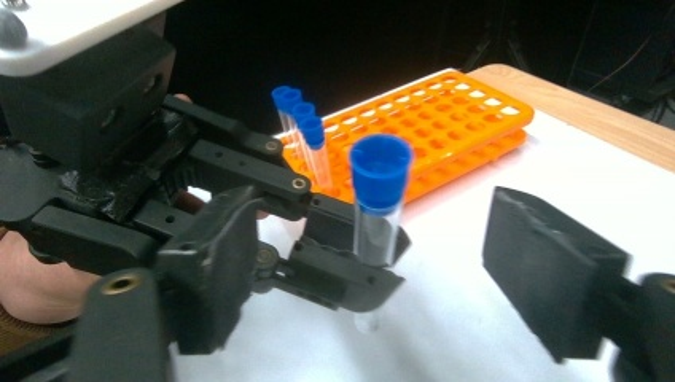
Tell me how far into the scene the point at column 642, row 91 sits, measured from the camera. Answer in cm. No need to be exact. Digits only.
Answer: 126
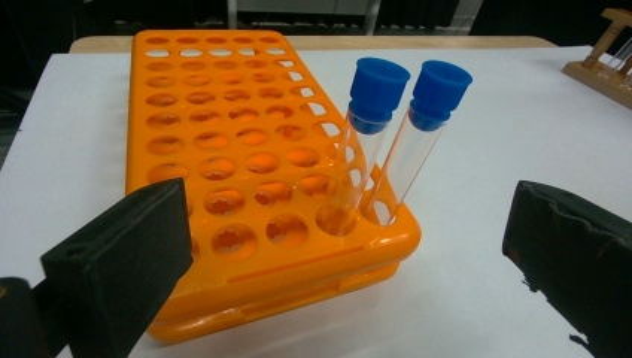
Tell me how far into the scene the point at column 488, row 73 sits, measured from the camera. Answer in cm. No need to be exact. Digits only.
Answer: 42
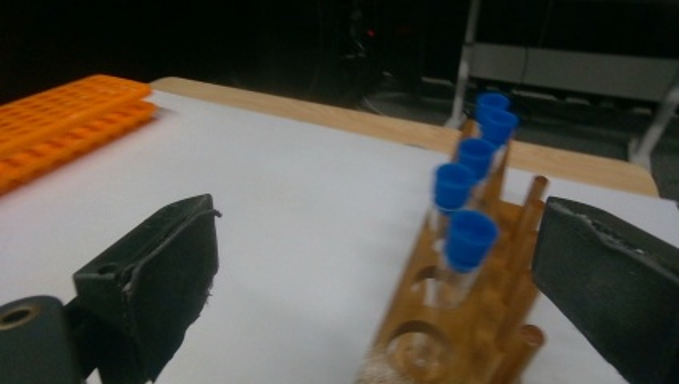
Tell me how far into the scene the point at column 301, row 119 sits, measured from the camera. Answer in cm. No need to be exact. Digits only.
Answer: 52
